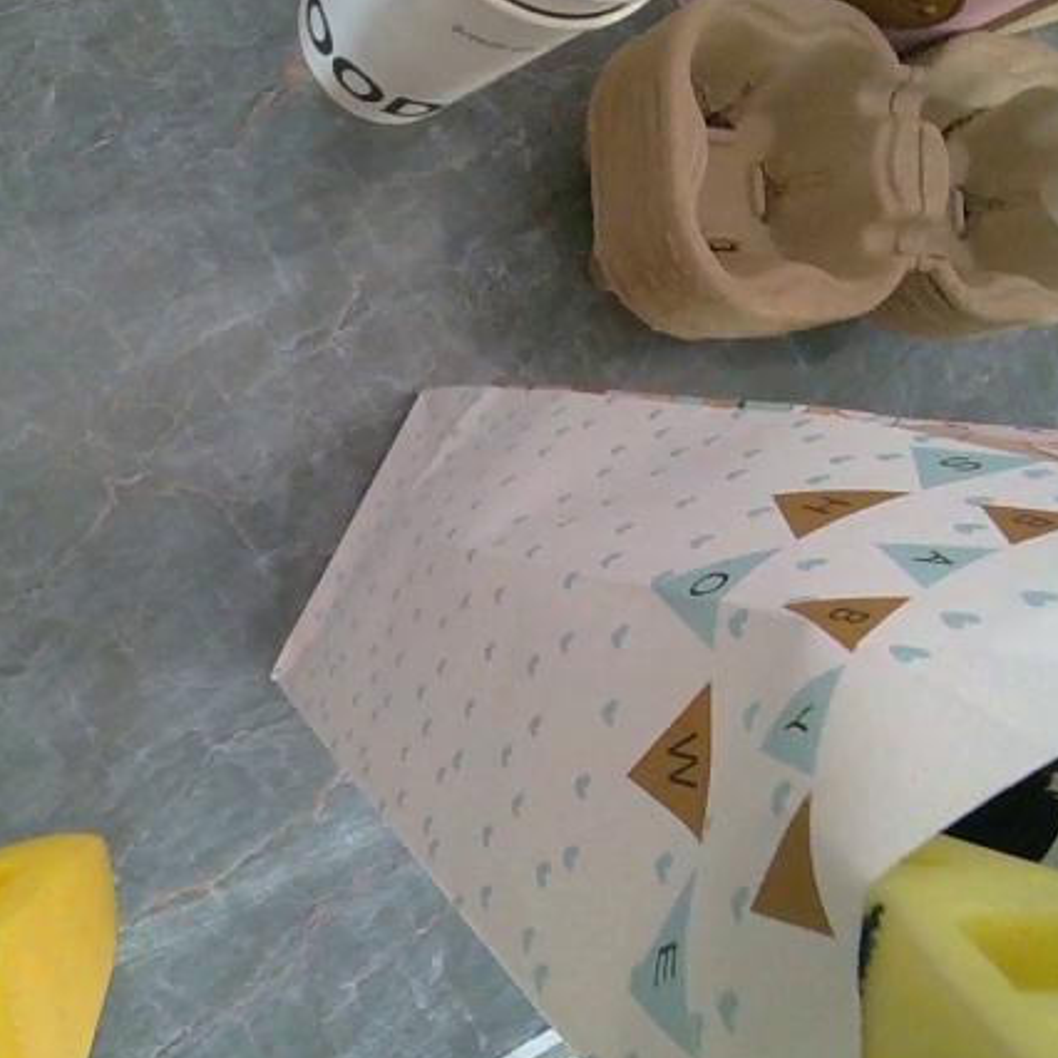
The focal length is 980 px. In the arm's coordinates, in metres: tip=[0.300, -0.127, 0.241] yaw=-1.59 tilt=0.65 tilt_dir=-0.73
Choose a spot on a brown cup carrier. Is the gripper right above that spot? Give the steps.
Brown cup carrier: at (793, 177)
Going straight down, the gripper lands at: (112, 624)
Error right in the image ~ 0.230 m
Error up in the image ~ 0.153 m
Image right, in the arm's axes = (cos(yaw), sin(yaw)) = (cos(-1.59), sin(-1.59)) = (-0.019, -1.000)
Image up, in the arm's axes = (-sin(yaw), cos(yaw)) = (1.000, -0.019)
Move = error right * image right + error up * image up = 0.230 * (-0.019, -1.000) + 0.153 * (1.000, -0.019) = (0.149, -0.233) m
Goal = tip + move = (0.300, -0.127) + (0.149, -0.233) = (0.449, -0.360) m
Distance to move = sqrt(0.149**2 + (-0.233)**2) = 0.277 m
Lined up (within 0.02 m)? 0.277 >= 0.02, so no
